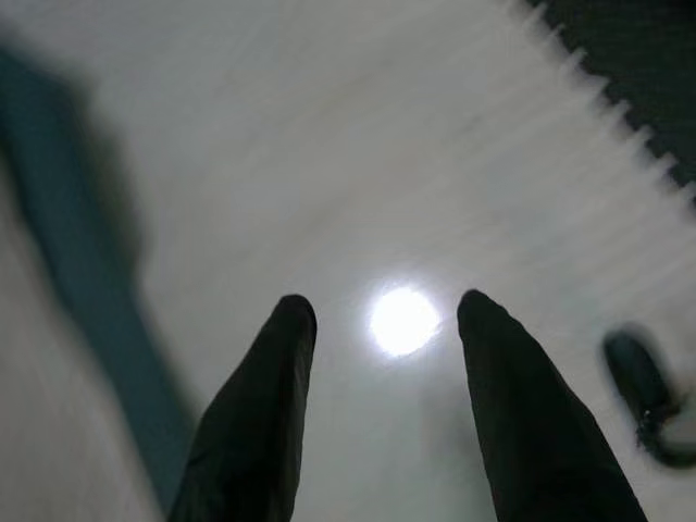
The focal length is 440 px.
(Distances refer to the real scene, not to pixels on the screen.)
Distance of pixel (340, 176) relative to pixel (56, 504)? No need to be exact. About 22 in.
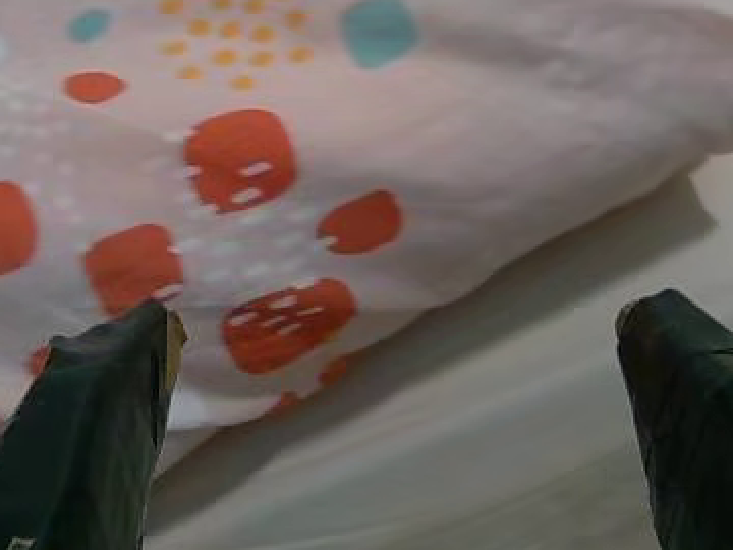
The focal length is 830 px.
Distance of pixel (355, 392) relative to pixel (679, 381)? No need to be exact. About 9 in.
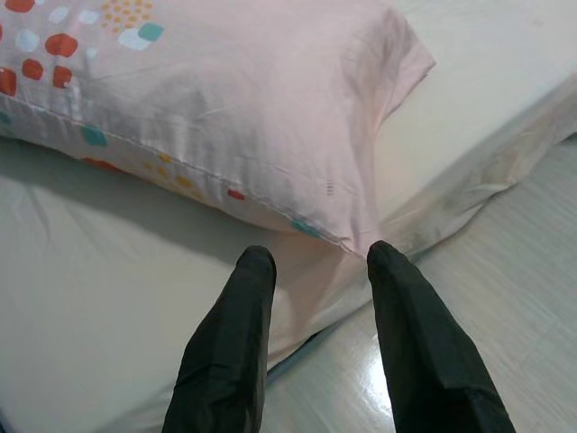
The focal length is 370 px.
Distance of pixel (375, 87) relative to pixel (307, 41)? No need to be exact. About 5 in.
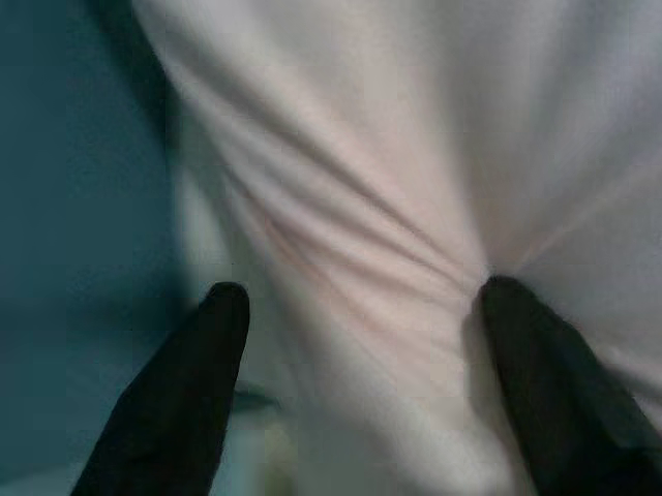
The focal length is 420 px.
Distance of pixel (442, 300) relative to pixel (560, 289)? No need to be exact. About 1 in.
